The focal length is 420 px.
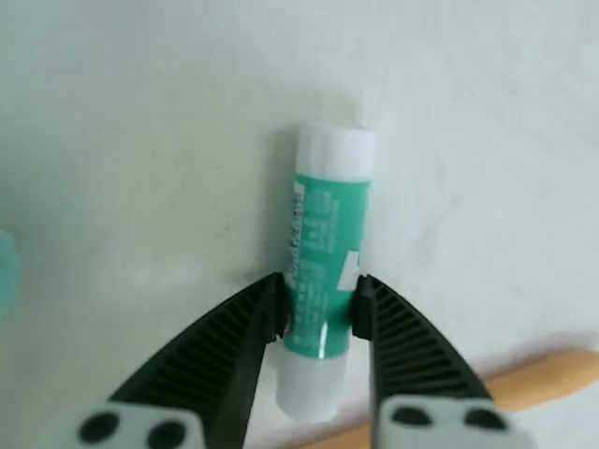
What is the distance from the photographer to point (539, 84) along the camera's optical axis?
130mm

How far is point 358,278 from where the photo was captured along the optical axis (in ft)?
0.444

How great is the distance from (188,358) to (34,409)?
11.5cm

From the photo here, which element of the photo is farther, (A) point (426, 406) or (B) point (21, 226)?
(B) point (21, 226)

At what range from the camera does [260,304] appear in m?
0.116

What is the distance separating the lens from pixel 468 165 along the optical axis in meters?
0.138

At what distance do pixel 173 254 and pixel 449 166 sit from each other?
0.095 meters

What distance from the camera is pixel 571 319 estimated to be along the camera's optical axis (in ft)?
0.492

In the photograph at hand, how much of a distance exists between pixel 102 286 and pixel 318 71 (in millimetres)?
103

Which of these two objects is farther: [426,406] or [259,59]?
[259,59]

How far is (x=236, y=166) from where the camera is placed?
5.23 inches

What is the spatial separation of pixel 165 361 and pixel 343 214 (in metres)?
0.060

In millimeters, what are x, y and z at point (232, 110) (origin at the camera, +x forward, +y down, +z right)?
(128, -33, -19)

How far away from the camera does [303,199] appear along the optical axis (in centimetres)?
12.6

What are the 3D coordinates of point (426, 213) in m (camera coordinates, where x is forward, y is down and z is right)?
(0.143, -0.002, 0.044)

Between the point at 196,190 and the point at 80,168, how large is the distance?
3.7cm

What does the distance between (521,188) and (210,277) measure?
10.7 cm

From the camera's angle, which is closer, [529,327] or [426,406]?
[426,406]

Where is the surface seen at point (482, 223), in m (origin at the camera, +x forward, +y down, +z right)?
(0.143, 0.001, 0.063)

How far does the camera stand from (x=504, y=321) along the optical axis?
15.2cm

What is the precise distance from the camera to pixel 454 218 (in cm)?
14.3
